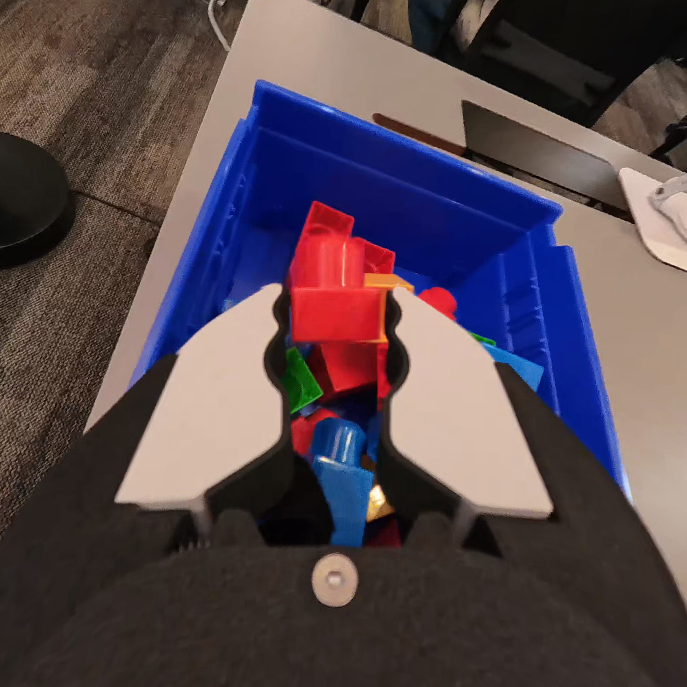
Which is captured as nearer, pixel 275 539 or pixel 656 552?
pixel 656 552

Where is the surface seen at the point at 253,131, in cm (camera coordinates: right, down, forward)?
(-5.2, -12.2, 20.8)

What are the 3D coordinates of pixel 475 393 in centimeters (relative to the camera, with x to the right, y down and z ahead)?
(2.9, 1.1, 8.6)

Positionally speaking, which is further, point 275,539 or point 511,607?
point 275,539

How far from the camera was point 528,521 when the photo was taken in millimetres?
63

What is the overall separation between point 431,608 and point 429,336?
0.209ft

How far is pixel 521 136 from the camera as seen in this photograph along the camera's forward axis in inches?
18.72

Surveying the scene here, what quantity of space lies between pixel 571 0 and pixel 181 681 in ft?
4.349

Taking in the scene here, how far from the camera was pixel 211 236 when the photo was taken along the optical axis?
0.553 feet

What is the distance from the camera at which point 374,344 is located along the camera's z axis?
240 mm

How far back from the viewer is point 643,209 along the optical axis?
1.661 feet

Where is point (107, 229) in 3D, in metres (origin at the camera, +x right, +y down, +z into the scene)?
(-0.644, -0.315, 1.008)

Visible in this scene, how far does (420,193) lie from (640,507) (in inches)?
11.89

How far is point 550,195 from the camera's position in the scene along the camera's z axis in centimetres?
44.5

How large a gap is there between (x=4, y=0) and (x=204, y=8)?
673 mm

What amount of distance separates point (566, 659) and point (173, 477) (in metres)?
0.060

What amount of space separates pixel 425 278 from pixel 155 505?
0.292m

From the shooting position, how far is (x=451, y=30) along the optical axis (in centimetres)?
107.0

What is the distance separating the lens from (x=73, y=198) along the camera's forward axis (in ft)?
3.305

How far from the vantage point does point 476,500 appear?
0.065 m
